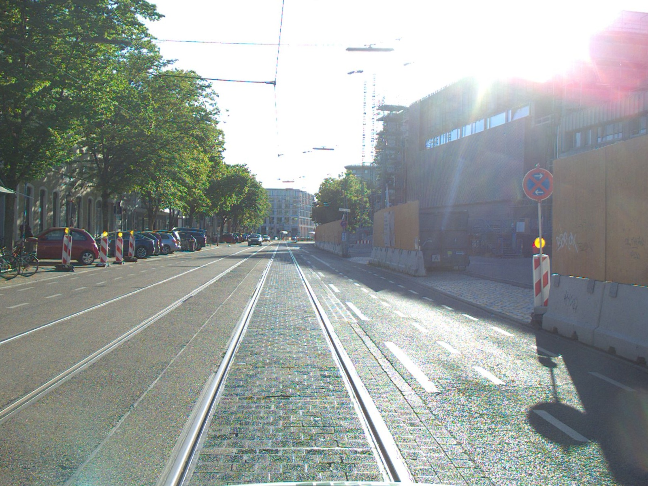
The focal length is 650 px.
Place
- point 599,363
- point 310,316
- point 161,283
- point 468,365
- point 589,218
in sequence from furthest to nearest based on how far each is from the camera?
point 161,283 → point 310,316 → point 589,218 → point 599,363 → point 468,365

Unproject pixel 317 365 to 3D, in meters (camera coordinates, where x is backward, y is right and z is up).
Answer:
(-7.70, -0.08, -1.38)

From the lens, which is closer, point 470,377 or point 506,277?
point 470,377

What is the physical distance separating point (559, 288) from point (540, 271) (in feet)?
1.90

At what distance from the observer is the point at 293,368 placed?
24.7ft

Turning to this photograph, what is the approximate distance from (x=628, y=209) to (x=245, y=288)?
10.7m

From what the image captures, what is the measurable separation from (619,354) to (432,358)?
3.09 m

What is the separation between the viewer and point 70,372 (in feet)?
22.7

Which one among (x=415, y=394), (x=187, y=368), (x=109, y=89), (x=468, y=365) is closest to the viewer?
(x=415, y=394)

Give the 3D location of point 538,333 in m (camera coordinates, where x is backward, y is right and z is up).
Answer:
(-11.51, 3.74, -1.51)

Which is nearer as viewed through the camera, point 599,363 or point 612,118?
point 599,363

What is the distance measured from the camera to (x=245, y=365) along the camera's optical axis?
7752 mm

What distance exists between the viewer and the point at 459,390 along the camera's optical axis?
6716mm

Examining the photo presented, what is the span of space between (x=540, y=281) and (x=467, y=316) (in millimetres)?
1655

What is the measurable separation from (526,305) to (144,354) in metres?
10.6

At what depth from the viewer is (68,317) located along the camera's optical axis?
11132 millimetres

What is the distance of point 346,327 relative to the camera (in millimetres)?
10941

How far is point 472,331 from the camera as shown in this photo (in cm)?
1127

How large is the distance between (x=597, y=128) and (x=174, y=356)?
5142 centimetres

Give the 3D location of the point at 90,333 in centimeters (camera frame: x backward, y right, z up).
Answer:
(-949, -340, -126)

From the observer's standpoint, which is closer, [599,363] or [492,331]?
[599,363]

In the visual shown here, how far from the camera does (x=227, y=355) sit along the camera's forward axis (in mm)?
8262

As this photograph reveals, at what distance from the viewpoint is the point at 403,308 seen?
1454 cm
